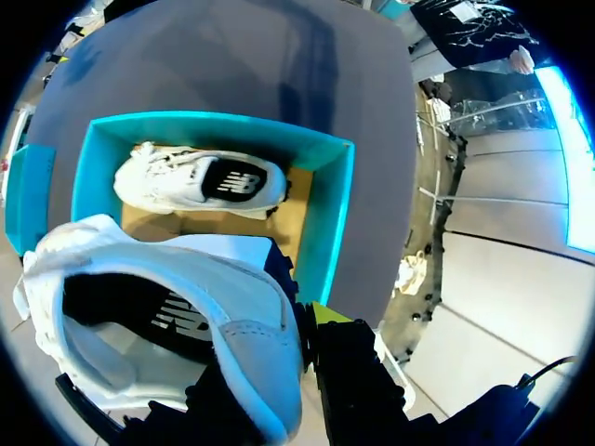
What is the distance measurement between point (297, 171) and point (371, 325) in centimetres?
38.4

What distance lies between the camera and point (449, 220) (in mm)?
1230

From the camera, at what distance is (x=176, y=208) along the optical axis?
0.228 metres

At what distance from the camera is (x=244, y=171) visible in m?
0.268

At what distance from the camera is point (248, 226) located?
0.320 metres

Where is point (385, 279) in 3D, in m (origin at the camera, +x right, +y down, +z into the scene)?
(0.198, 0.115, 0.395)

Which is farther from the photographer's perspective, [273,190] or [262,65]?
[262,65]

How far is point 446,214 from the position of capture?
1.309 metres

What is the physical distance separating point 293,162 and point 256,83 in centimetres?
18.9

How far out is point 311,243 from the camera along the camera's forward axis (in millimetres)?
283

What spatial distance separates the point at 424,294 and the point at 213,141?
1.853 m

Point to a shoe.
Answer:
[167,317]

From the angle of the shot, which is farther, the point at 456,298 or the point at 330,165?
the point at 456,298

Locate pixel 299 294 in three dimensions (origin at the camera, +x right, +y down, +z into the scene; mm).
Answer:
(6, 104, 295)

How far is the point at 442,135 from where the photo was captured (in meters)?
1.288

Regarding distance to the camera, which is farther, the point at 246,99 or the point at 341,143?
the point at 246,99

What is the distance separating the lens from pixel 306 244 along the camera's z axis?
30.6 cm

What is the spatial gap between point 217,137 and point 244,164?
58mm
